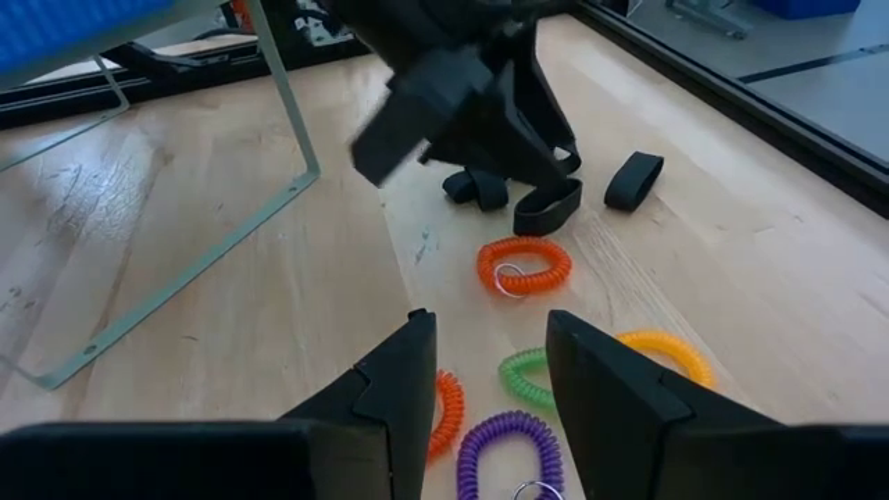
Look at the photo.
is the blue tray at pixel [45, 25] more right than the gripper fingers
No.

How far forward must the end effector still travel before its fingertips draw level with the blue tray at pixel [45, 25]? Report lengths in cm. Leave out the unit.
11.0

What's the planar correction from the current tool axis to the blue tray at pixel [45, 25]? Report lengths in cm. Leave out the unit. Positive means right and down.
-17.8, -7.9

